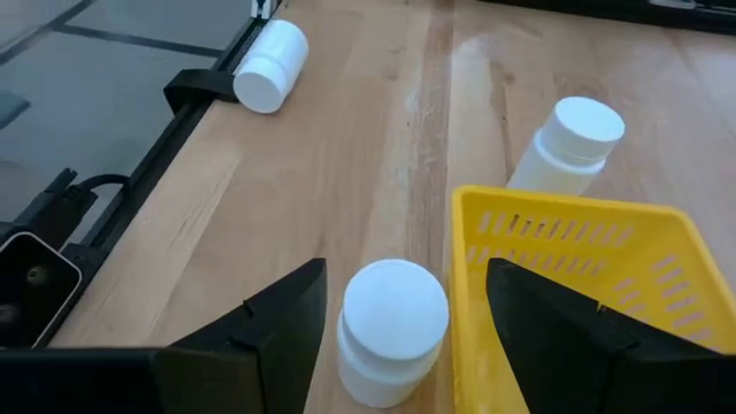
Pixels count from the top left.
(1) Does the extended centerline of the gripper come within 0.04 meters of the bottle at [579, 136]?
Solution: no
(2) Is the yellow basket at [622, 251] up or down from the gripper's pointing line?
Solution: down
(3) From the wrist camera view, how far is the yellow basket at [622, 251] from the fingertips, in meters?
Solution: 0.142
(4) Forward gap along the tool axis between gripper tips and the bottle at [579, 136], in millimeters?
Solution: 90
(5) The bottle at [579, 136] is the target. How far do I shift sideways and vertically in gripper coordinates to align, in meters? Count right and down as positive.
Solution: (0.094, -0.024)
